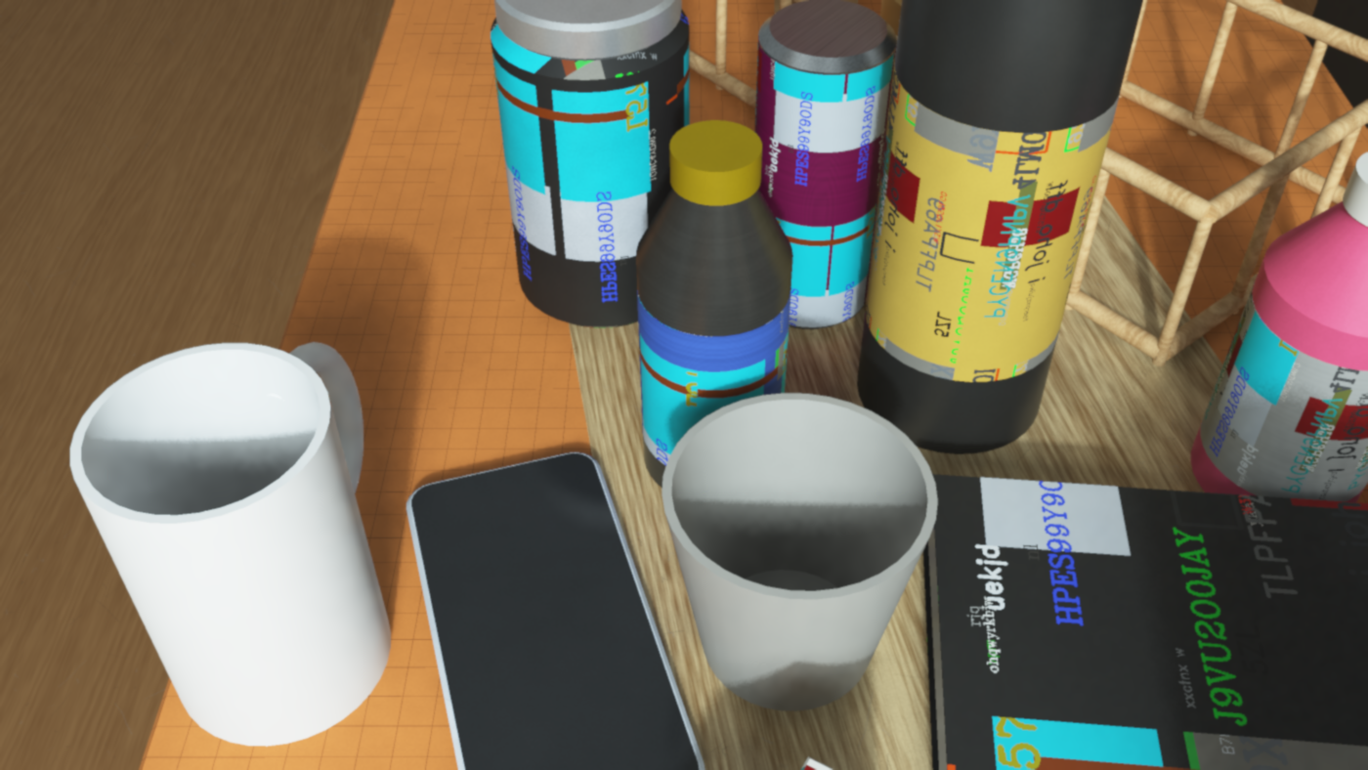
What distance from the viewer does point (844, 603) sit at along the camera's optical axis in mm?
384

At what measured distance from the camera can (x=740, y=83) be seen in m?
0.712

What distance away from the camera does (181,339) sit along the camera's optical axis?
5.347 ft

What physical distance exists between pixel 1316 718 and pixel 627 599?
0.734 feet

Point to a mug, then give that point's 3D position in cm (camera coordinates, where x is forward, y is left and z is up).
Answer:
(260, 566), at (37.8, 12.1, -5.2)

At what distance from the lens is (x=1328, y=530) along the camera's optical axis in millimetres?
459

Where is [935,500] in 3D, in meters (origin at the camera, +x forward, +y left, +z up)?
(0.406, -0.077, -0.036)

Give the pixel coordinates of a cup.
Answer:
[798,531]

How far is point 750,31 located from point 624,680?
0.454 meters

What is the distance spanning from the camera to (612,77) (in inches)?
19.33

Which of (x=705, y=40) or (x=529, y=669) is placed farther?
(x=705, y=40)

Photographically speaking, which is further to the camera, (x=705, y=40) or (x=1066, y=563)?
(x=705, y=40)

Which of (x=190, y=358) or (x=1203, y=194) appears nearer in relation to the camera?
(x=190, y=358)

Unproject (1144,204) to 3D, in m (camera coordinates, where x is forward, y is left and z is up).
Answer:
(0.648, -0.226, 0.088)

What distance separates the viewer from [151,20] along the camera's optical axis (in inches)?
87.01

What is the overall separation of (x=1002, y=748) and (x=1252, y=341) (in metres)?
0.176

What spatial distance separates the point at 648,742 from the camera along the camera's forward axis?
1.394ft

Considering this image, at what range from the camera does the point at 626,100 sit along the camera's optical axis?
50.0 cm

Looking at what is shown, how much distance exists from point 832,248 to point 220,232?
1427mm
